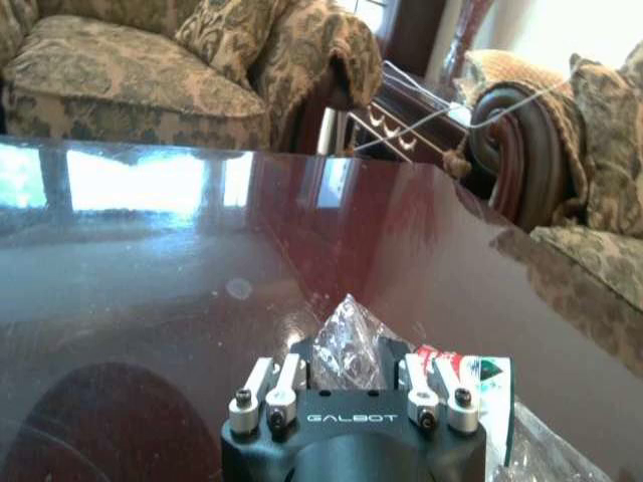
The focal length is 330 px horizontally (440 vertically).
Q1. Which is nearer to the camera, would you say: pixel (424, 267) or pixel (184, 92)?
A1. Pixel (424, 267) is closer.

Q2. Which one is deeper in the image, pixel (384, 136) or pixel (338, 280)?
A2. Pixel (384, 136) sits farther back.

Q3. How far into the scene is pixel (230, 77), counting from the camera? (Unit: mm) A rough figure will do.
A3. Pixel (230, 77) sits about 930 mm away.

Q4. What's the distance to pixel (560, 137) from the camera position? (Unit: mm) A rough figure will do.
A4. 872 mm or so.

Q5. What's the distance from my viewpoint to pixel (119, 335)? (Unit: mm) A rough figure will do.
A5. About 184 mm.

